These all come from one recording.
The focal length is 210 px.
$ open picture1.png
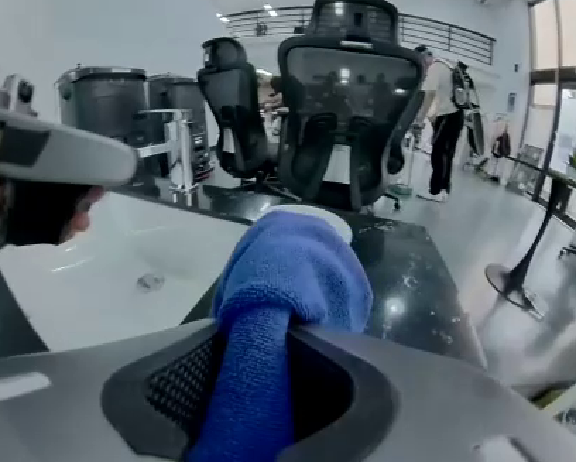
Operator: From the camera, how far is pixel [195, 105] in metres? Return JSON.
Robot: {"answer_m": 1.732}
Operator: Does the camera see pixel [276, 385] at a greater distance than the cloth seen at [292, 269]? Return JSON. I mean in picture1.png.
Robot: {"answer": false}
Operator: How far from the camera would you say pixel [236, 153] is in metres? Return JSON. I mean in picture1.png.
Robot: {"answer_m": 1.251}
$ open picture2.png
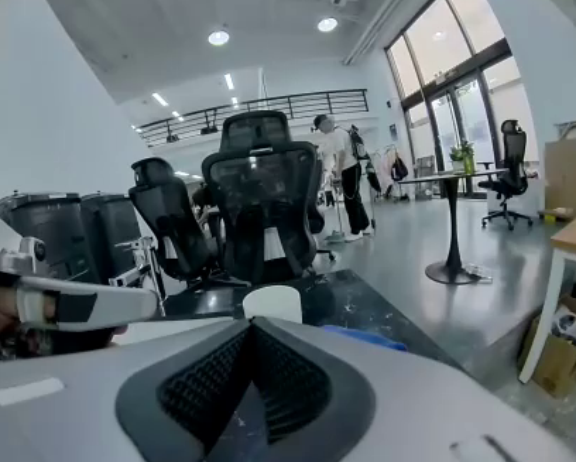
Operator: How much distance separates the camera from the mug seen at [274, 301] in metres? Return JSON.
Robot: {"answer_m": 0.313}
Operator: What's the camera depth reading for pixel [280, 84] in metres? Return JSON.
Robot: {"answer_m": 5.155}
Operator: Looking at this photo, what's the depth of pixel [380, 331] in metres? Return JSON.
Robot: {"answer_m": 0.306}
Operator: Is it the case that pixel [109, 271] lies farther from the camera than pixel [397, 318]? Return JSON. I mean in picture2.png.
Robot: {"answer": true}
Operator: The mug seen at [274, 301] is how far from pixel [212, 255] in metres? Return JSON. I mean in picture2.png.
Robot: {"answer_m": 1.174}
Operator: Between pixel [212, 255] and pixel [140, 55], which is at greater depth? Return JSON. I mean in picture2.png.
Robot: {"answer": "pixel [140, 55]"}
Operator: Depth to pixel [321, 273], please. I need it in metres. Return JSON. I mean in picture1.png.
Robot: {"answer_m": 0.113}
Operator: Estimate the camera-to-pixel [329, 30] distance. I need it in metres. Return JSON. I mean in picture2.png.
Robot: {"answer_m": 4.154}
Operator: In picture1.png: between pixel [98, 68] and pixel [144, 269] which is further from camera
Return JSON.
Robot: {"answer": "pixel [98, 68]"}
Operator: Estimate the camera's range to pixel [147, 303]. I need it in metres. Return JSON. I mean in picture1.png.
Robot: {"answer_m": 0.352}
